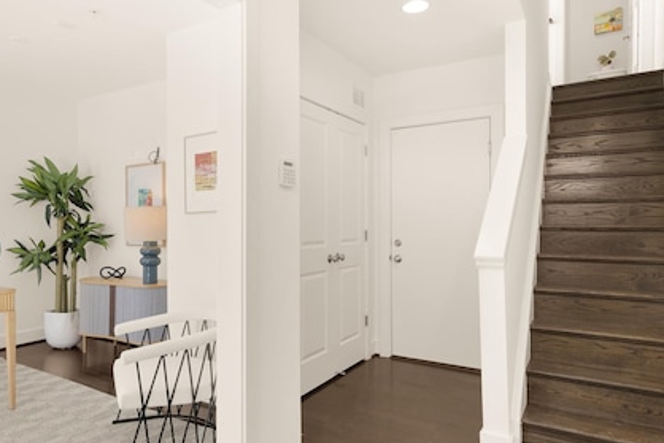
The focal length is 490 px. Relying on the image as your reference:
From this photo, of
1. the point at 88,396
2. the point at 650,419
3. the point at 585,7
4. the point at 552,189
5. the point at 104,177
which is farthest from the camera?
the point at 585,7

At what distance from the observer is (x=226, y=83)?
196 cm

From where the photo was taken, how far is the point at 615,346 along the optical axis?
2904 millimetres

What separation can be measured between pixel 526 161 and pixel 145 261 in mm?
3100

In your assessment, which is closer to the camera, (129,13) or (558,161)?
(129,13)

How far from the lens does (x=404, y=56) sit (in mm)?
4103

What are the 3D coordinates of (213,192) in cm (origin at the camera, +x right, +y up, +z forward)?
(-78, 19, 317)

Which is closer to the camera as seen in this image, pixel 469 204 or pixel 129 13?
pixel 129 13

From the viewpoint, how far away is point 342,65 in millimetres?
4005

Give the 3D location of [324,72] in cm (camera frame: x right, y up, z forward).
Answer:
(-7, 111, 374)

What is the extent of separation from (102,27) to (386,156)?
2.54 meters

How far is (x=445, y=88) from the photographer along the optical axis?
4359mm

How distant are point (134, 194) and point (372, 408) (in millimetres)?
3034

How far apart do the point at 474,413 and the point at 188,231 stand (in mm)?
2198

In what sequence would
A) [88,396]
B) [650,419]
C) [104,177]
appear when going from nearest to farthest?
1. [650,419]
2. [88,396]
3. [104,177]

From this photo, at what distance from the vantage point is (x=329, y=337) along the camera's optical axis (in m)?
3.82

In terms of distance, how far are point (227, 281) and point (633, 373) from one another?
88.2 inches

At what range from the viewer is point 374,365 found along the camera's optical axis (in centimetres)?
426

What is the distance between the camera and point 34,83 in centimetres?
445

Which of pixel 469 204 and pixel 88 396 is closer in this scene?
pixel 88 396

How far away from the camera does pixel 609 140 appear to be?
4065 mm

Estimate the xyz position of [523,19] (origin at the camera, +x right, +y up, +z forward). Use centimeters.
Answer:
(121, 131, 346)

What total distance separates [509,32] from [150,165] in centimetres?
318
